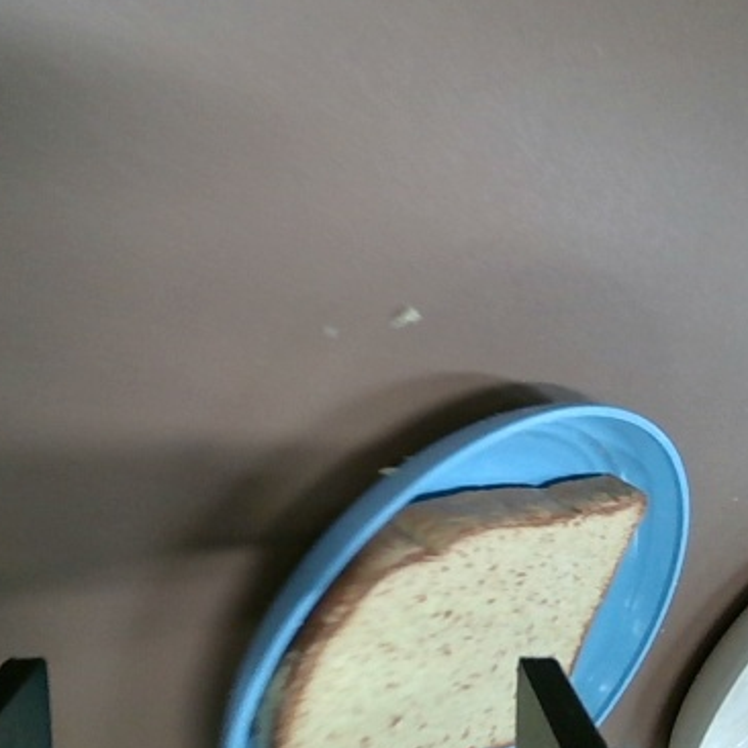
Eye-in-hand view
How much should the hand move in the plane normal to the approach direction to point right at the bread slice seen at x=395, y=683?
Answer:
2.9 cm to the right, 4.2 cm down
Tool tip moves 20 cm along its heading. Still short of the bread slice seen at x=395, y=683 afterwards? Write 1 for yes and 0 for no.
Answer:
0
